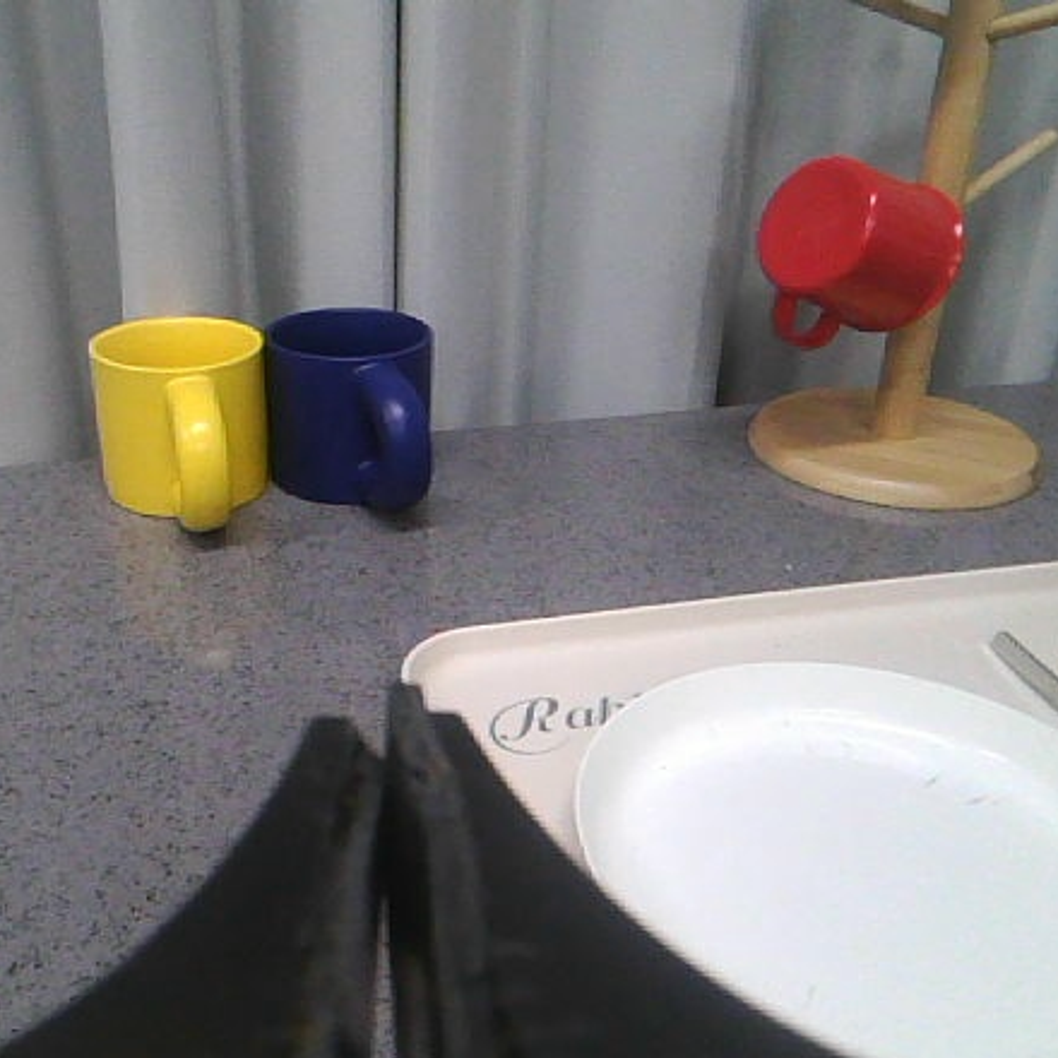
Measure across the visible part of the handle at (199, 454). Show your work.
True span ≈ 7.5 cm
Endpoints: (191, 375), (208, 531)
Span in the image = √((208 - 191)² + (531 - 375)²) = 157 px
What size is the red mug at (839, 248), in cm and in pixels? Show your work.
True span ≈ 9.1 cm
Endpoints: (764, 264), (962, 224)
Span in the image = √((962 - 764)² + (264 - 224)²) = 202 px
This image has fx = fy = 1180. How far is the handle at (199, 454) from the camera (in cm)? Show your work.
Distance = focal length · true span / span in the image = 1180 · 7.5 / 157 = 56.4 cm
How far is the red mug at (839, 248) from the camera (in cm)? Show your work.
Distance = focal length · true span / span in the image = 1180 · 9.1 / 202 = 53.2 cm
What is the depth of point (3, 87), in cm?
59.3
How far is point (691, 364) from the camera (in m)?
0.71
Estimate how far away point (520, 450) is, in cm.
67.7
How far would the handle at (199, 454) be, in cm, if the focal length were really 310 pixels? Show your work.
Distance = focal length · true span / span in the image = 310 · 7.5 / 157 = 14.8 cm
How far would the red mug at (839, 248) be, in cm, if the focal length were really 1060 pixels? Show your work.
Distance = focal length · true span / span in the image = 1060 · 9.1 / 202 = 47.8 cm
